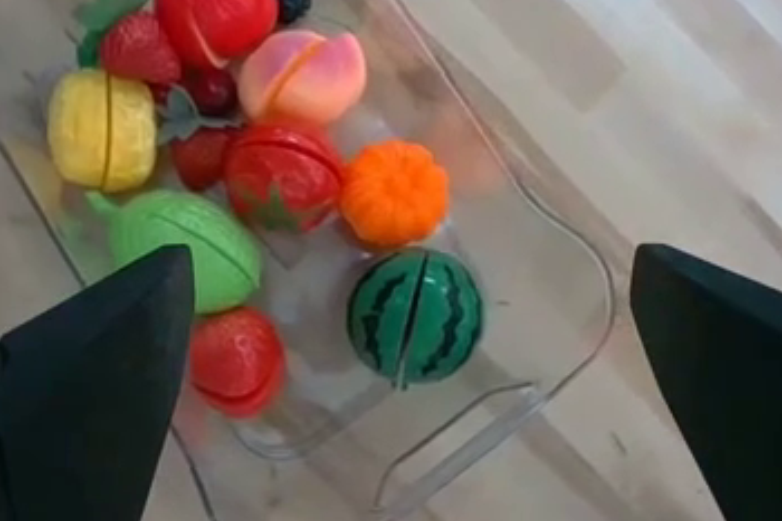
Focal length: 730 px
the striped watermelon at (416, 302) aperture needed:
5.9 centimeters
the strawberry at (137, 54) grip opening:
3.1 centimeters
